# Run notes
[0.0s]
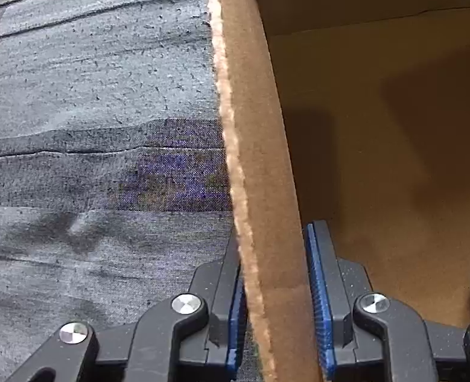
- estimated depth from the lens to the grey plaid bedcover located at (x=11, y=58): 265 millimeters
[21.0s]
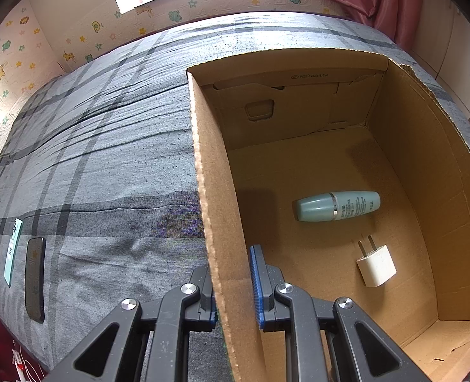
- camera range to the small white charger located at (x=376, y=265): 126 millimeters
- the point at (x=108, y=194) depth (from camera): 234 millimeters
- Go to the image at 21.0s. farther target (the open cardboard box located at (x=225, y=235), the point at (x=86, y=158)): the point at (x=86, y=158)
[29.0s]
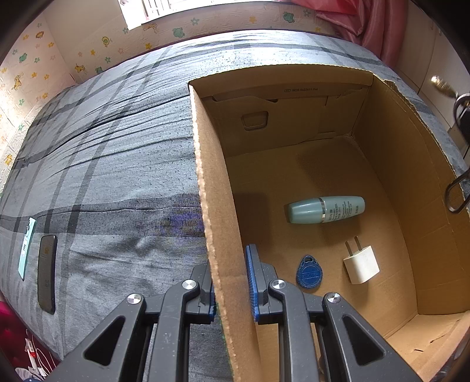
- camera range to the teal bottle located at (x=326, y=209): 156 millimeters
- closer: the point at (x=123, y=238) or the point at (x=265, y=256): the point at (x=265, y=256)
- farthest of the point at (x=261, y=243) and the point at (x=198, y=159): the point at (x=261, y=243)
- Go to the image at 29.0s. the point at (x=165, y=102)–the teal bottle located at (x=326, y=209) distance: 371 millimeters
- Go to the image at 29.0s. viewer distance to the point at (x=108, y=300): 163 millimeters
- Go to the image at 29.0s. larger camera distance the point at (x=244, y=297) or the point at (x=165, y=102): the point at (x=165, y=102)
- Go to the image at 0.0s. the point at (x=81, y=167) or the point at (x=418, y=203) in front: the point at (x=418, y=203)
